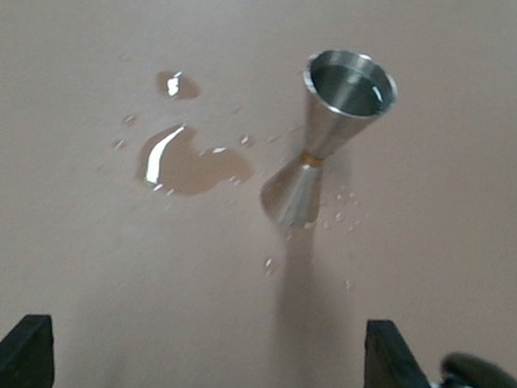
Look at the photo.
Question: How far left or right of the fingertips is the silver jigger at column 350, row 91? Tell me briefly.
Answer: Probably 6.9cm right.

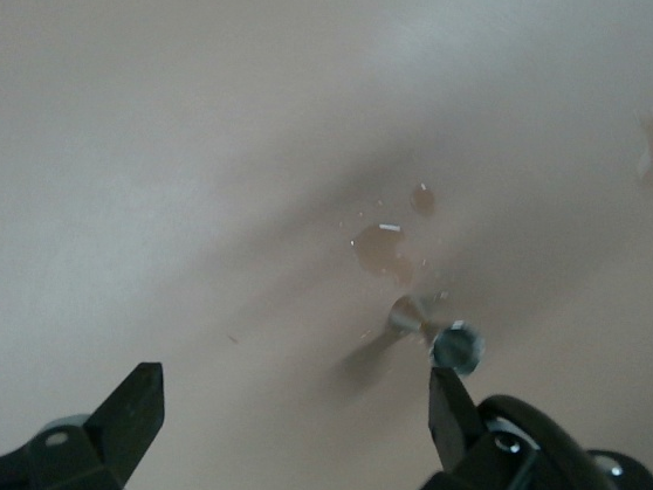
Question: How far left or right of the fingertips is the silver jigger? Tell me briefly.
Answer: Probably 10.3cm right.

